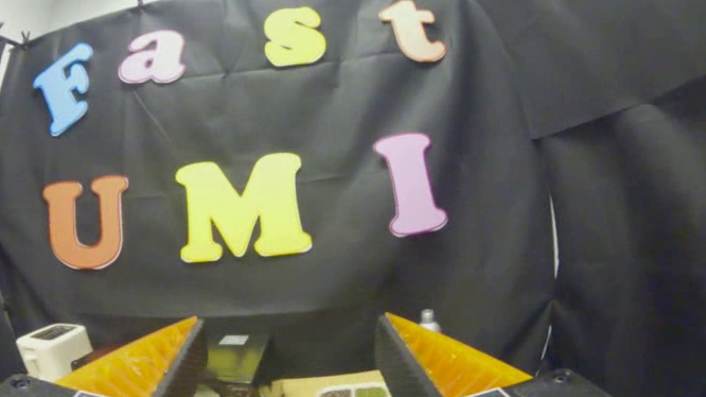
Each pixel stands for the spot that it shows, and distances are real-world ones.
[request] dist the spot at x=104, y=364 to the spot at x=40, y=130? Tell me briefly.
[reply] Approximately 114.9 centimetres.
[request] Is the spot at x=392, y=19 further away from the camera than the spot at x=104, y=364?
[reply] yes
[request] Find the distance between the spot at x=63, y=168 and the camera. Tell me briefly.
[reply] Maybe 75.0 centimetres.
[request] Calculate the distance from the spot at x=392, y=19 to the spot at x=496, y=103. Answer in a sentence.
[reply] My estimate is 45.6 centimetres.
[request] Say the depth of the spot at x=496, y=103. Answer in a sentence.
[reply] Its depth is about 100.5 centimetres.
[request] What distance is there between the spot at x=63, y=168 and the spot at x=262, y=330? Answer in a sentence.
[reply] They're about 81.4 centimetres apart.
